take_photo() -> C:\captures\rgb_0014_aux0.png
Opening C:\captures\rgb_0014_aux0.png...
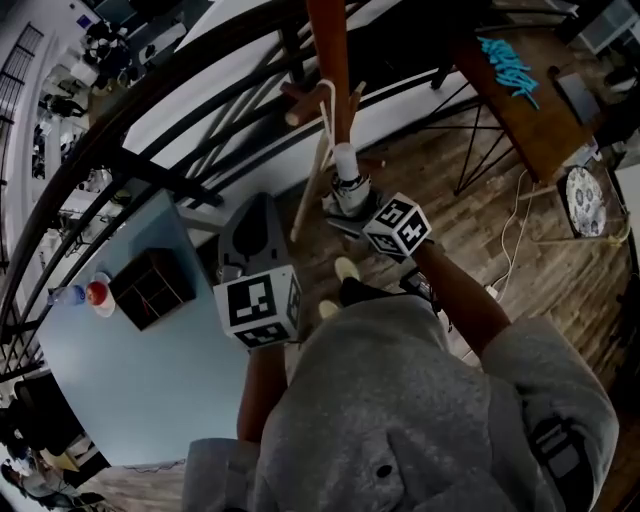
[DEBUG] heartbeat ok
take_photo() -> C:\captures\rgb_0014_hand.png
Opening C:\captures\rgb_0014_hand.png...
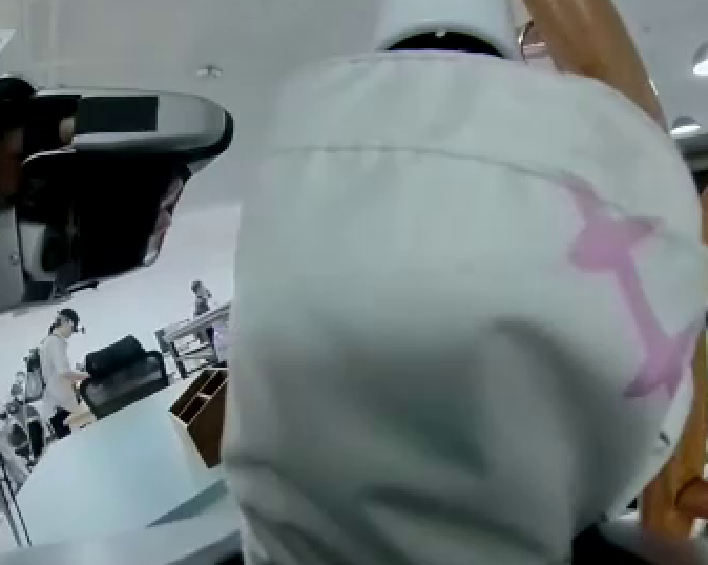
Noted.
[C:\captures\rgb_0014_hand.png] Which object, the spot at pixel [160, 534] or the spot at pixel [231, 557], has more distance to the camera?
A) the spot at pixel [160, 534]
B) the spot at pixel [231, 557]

A

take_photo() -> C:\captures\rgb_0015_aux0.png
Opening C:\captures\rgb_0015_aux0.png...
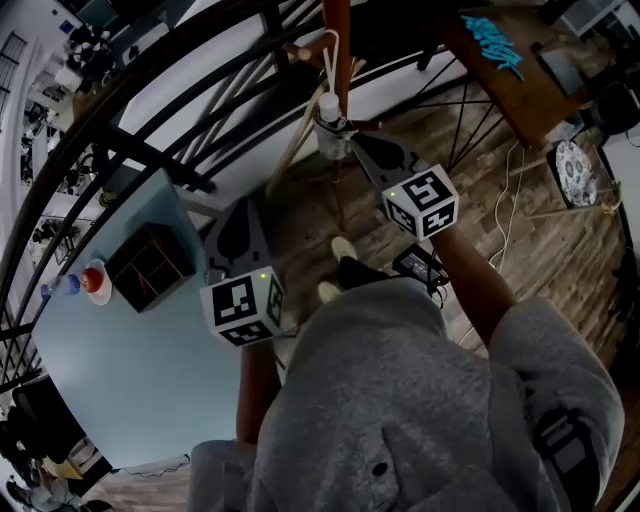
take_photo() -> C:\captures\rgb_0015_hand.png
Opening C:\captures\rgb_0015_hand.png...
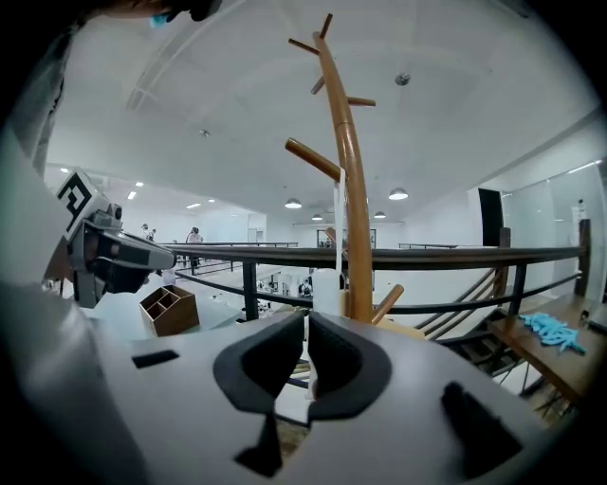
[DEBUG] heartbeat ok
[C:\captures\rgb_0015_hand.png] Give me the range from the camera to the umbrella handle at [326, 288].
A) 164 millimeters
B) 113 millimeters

A

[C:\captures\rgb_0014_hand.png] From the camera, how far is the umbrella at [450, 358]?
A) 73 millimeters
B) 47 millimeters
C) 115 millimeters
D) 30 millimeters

B

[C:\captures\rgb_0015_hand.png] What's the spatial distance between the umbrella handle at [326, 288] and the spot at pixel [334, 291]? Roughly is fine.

10 millimeters

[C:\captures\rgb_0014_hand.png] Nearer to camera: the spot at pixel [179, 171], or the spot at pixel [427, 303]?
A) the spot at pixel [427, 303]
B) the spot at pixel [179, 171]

A

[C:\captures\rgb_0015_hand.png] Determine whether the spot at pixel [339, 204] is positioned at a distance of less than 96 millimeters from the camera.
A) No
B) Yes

A

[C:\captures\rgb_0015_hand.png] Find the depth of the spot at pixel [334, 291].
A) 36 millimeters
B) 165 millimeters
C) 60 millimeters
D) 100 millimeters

B

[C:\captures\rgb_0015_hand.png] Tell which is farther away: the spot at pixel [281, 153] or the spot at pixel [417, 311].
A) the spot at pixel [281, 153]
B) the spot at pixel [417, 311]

A

